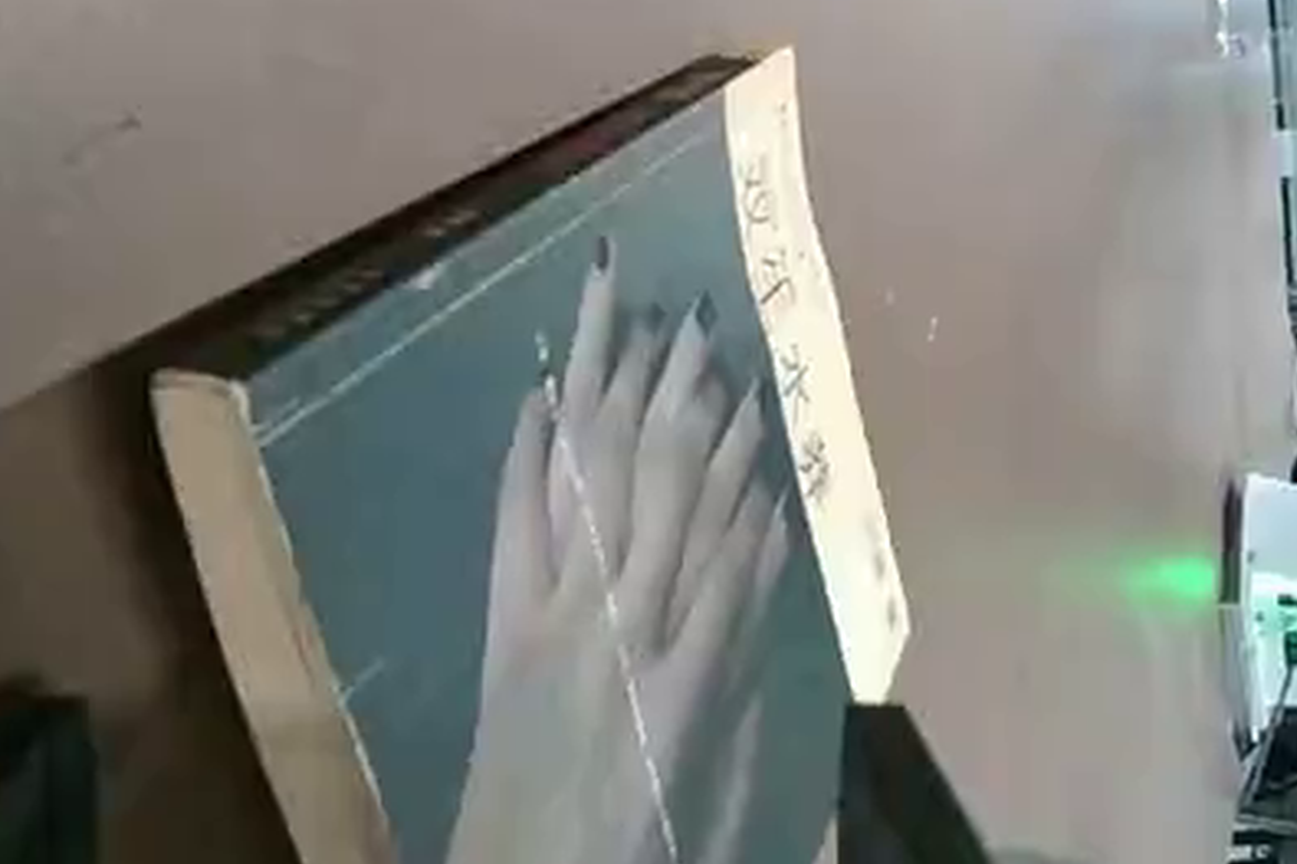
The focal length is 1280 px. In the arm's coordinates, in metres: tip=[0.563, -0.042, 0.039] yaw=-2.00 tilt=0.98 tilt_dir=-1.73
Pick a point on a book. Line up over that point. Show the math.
Book: pixel (523, 477)
Where the gripper would land: (431, 713)
Error right in the picture ≈ 0.026 m
Error up in the picture ≈ 0.029 m
Picture right, in the arm's axes = (cos(yaw), sin(yaw)) = (cos(-2.00), sin(-2.00)) = (-0.416, -0.909)
Picture up, in the arm's axes = (-sin(yaw), cos(yaw)) = (0.909, -0.416)
Move = error right × picture right + error up × picture up = 0.026 × (-0.416, -0.909) + 0.029 × (0.909, -0.416) = (0.016, -0.036) m
Target = tip + move = (0.563, -0.042) + (0.016, -0.036) = (0.579, -0.078) m
Length of the move = √(0.016² + (-0.036)²) = 0.039 m
Lined up before moving (within 0.02 m)? 0.039 ≥ 0.02, so no
